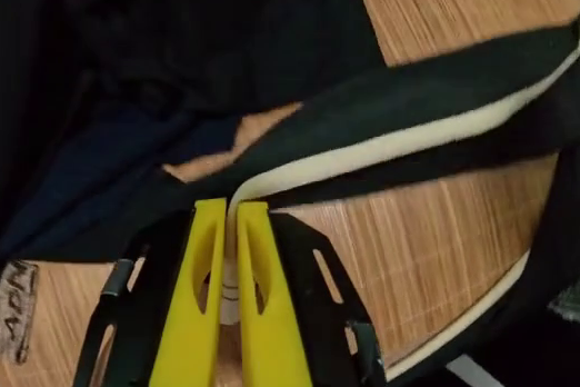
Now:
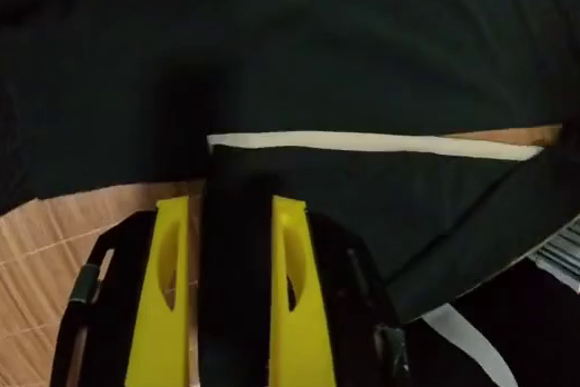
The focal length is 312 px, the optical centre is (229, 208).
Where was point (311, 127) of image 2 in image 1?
[353, 203]
